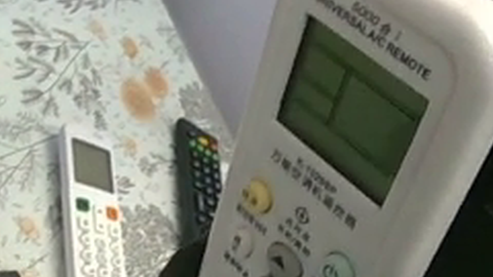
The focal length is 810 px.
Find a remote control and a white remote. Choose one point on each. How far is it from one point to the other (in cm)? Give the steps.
Remote control: pixel (93, 224), depth ~ 55.2 cm
White remote: pixel (391, 76), depth ~ 14.1 cm
Gap in the image plane ~ 14.6 cm
Depth gap = 55.2 - 14.1 = 41.1 cm
Total distance = sqrt(gap in the image plane**2 + depth gap**2) = sqrt(14.6**2 + 41.1**2) = 43.6 cm
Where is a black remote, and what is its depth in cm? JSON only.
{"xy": [194, 146], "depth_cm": 70.2}
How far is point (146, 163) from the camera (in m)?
0.664
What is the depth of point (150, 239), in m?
0.632
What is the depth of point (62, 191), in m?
0.559
